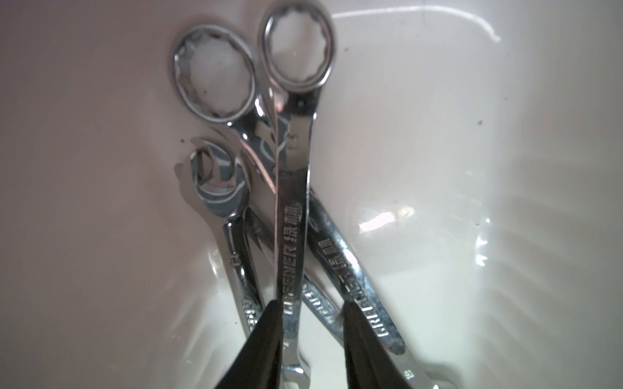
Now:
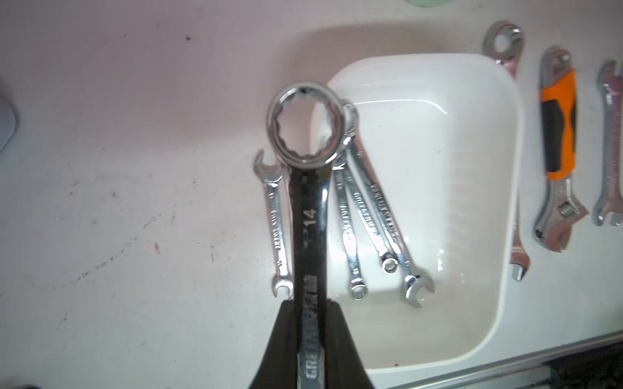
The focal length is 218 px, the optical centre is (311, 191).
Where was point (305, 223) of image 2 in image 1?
moved
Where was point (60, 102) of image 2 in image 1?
out of view
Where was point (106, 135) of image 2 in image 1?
out of view
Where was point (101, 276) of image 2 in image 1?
out of view
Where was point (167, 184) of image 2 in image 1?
out of view
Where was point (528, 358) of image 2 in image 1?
out of view
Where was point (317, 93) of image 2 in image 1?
moved
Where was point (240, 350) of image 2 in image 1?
out of view
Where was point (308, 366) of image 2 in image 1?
moved
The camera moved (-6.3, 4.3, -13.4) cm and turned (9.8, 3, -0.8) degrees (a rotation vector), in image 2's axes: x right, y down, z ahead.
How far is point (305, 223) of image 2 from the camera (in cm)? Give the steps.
Same point in image 1: it moved, so can't triangulate
Estimated depth ≈ 7.2 cm
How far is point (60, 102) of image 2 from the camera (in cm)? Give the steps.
Same point in image 1: out of view, so can't triangulate
Estimated depth ≈ 19.8 cm
